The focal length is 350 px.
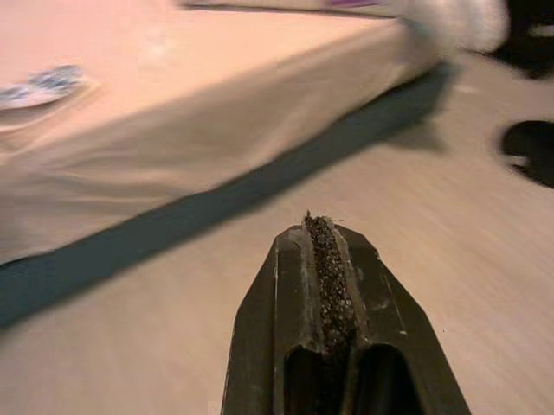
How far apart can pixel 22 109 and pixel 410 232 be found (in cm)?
88.0

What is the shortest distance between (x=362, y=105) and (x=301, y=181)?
0.272 meters

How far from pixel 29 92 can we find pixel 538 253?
117.5 centimetres

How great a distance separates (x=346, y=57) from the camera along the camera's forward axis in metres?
0.803

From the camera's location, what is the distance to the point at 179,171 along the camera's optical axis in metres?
0.745

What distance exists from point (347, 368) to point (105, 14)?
39.77 inches

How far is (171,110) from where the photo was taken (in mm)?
660

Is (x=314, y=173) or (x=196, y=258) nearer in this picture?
(x=196, y=258)

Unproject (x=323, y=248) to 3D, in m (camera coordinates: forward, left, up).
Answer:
(0.080, -0.011, -0.010)

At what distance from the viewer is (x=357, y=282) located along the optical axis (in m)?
0.070

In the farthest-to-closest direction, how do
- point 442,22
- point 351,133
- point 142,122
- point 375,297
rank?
point 351,133, point 442,22, point 142,122, point 375,297

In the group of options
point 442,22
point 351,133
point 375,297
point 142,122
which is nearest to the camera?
point 375,297

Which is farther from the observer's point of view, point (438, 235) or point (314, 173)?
point (314, 173)

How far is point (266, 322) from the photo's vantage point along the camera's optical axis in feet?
0.215

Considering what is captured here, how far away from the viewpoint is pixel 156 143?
67.8 centimetres

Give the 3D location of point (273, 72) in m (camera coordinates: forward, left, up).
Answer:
(0.727, 0.003, 0.272)

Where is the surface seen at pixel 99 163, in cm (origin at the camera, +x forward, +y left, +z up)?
(64.2, 32.2, 7.3)

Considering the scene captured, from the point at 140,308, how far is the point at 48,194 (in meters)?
0.353

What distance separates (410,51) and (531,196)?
0.528 metres

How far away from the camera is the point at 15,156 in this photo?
576 millimetres

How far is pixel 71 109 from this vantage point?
0.629 meters

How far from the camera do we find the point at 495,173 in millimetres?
1040

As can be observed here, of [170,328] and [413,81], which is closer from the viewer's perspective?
[170,328]
